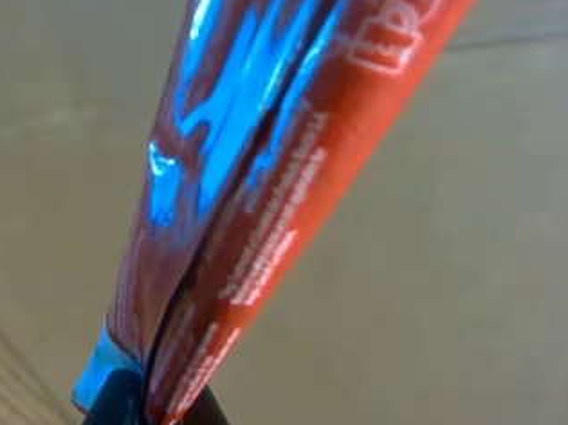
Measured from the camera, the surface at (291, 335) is 350 mm away.
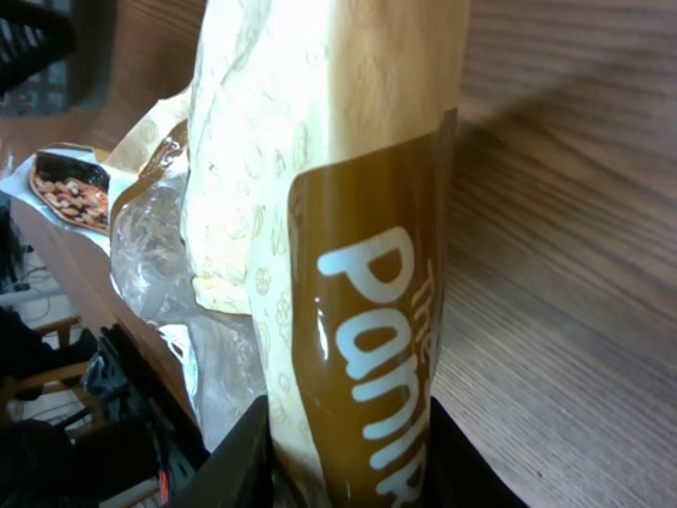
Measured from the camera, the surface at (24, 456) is 376 mm away.
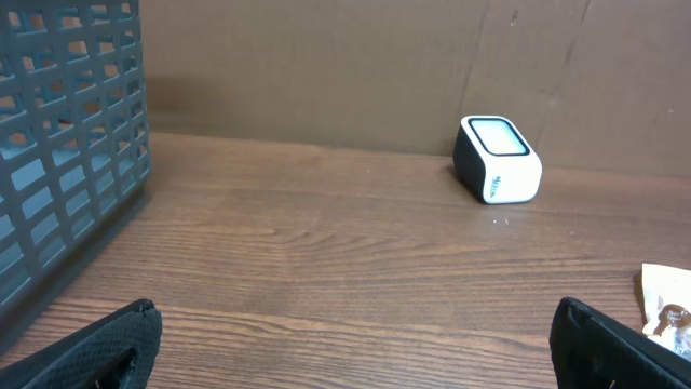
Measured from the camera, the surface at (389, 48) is 549 mm away.
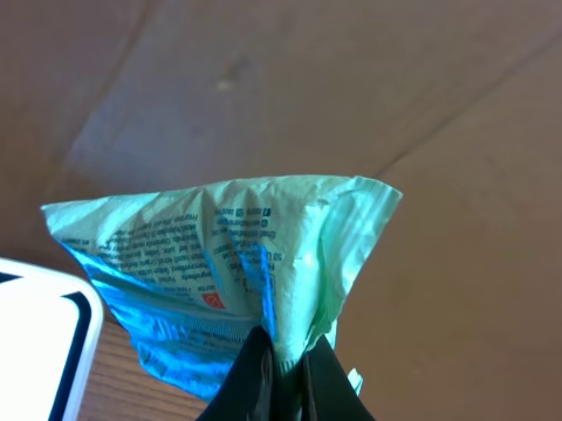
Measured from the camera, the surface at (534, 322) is 304 mm away.
